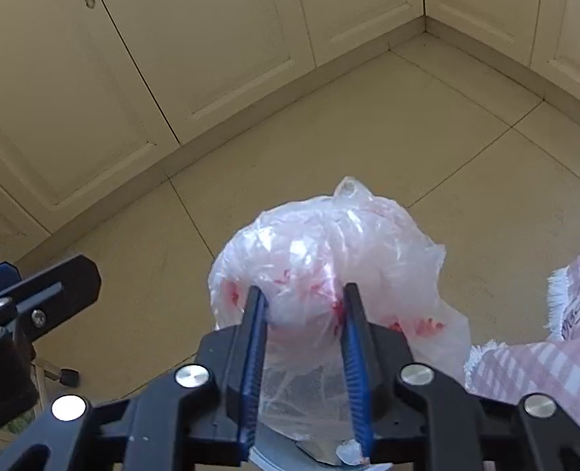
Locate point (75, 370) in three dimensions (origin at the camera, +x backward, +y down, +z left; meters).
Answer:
(-0.810, 0.320, 0.488)

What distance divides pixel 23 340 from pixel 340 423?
0.121m

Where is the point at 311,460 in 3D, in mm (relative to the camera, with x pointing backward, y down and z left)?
(-586, 364, -32)

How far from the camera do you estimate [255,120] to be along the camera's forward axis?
107.0 cm

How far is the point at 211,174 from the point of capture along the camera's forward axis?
3.357 ft

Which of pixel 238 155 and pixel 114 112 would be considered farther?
pixel 238 155

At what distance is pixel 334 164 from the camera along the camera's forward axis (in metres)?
0.957

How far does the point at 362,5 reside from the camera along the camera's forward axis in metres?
0.970

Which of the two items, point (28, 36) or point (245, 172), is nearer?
point (28, 36)

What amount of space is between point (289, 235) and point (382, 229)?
0.106 feet

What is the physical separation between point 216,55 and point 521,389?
888 millimetres

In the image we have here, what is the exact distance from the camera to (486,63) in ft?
3.357

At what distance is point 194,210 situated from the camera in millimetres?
974

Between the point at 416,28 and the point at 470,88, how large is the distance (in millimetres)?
309

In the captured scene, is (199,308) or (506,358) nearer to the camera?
(506,358)

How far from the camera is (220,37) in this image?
2.736ft

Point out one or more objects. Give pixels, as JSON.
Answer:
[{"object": "crumpled clear plastic bag", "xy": [329, 256]}]

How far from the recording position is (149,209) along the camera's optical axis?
3.303ft
